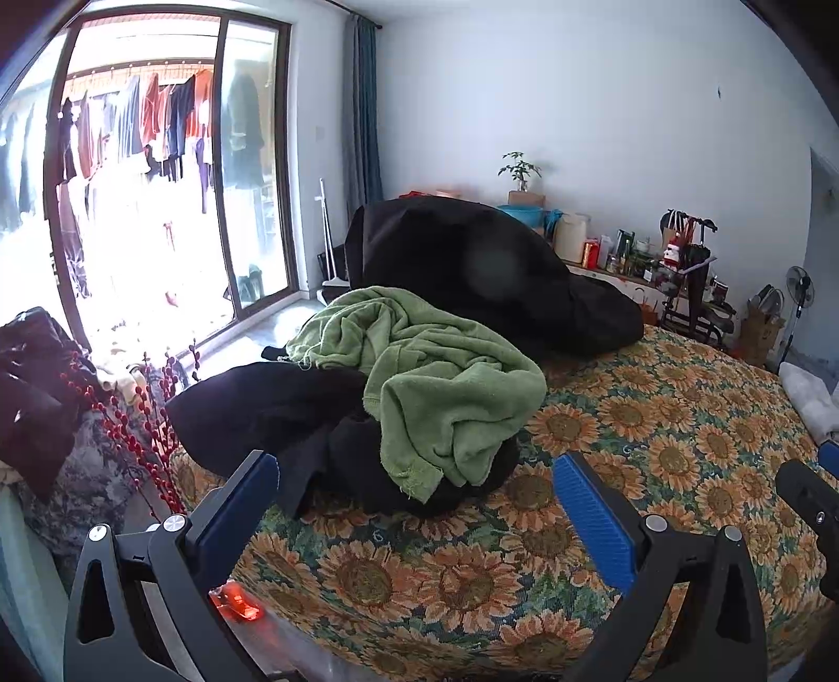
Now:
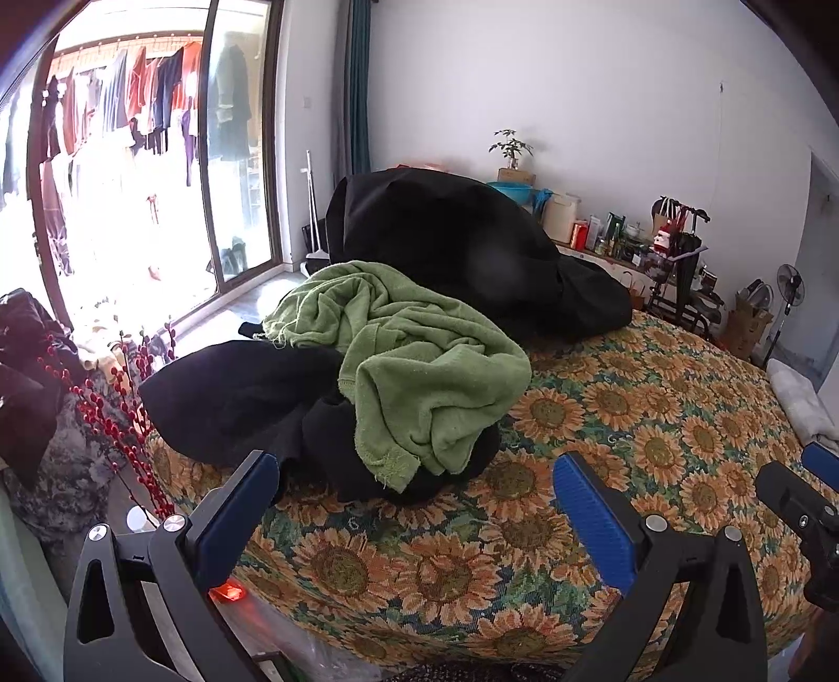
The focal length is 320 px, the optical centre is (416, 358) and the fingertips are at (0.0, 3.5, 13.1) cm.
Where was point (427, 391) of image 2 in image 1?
[448, 406]
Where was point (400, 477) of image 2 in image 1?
[424, 487]
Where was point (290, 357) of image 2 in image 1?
[315, 378]
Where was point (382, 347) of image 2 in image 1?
[404, 367]
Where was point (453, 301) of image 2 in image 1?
[470, 322]
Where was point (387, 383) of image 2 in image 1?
[410, 399]
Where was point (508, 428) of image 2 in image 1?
[526, 443]
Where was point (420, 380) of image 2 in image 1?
[442, 395]
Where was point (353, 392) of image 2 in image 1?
[378, 409]
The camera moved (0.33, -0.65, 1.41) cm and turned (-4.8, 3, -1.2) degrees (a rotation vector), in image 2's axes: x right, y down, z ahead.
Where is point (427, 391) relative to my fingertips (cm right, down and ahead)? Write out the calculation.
In image 1: (448, 406)
Lens distortion: too large to triangulate
Depth ≈ 21.9 cm
Right of the camera = (x - centre x) × depth / focal length = (427 - 416) × 21.9 / 320 = 0.8 cm
Down from the camera = (y - centre y) × depth / focal length = (391 - 358) × 21.9 / 320 = 2.3 cm
Offset = (right, down, depth) - fingertips = (0.8, 2.3, 21.9) - (0.0, 3.5, 13.1) = (0.8, -1.2, 8.8) cm
Between the fingers? no
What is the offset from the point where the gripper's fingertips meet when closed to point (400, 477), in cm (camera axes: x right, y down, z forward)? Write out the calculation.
In image 1: (424, 487)
Lens distortion: too large to triangulate
Depth ≈ 20.2 cm
Right of the camera ≈ -1.0 cm
Down from the camera ≈ 7.8 cm
Offset = (right, down, depth) - fingertips = (-1.0, 7.8, 20.2) - (0.0, 3.5, 13.1) = (-1.0, 4.3, 7.1) cm
Between the fingers? no
